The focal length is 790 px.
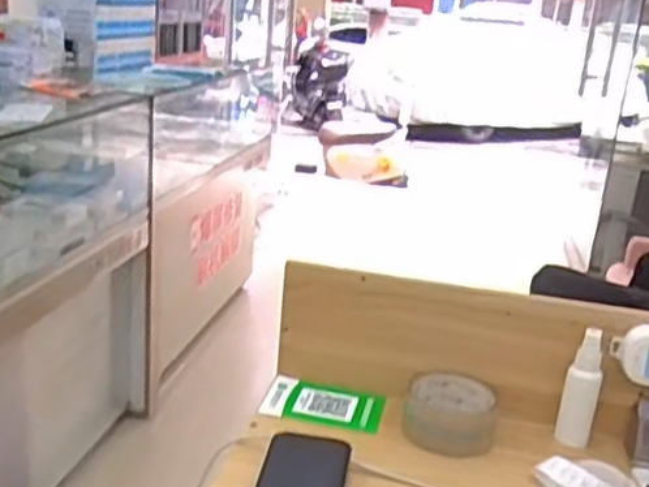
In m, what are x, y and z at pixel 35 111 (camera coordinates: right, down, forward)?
(-0.545, -0.249, 1.479)

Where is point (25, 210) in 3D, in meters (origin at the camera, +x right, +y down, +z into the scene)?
(-0.631, -0.070, 1.643)

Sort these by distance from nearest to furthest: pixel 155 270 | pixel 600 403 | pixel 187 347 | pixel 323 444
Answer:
pixel 323 444
pixel 600 403
pixel 155 270
pixel 187 347

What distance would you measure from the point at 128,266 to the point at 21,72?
0.517m

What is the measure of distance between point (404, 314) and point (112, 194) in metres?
1.098

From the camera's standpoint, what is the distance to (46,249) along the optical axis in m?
1.526

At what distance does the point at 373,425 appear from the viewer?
2.523 feet

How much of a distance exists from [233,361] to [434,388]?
1.814m

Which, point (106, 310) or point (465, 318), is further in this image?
point (106, 310)

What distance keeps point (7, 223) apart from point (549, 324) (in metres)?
1.229

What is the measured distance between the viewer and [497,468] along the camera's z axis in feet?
2.380

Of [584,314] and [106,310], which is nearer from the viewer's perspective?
[584,314]

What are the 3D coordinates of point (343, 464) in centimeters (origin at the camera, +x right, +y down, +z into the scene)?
(1.6, 18.9, 66.5)

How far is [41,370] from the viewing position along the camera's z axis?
179.3 cm

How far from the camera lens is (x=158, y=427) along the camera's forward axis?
6.930 ft

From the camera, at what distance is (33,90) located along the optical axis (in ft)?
5.881

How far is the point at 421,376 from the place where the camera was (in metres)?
0.802

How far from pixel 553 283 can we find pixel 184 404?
109.2cm

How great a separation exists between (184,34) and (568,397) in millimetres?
2142

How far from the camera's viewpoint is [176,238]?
2254mm

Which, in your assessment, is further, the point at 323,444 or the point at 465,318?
the point at 465,318

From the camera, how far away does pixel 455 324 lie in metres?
0.791

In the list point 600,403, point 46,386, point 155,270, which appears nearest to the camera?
point 600,403
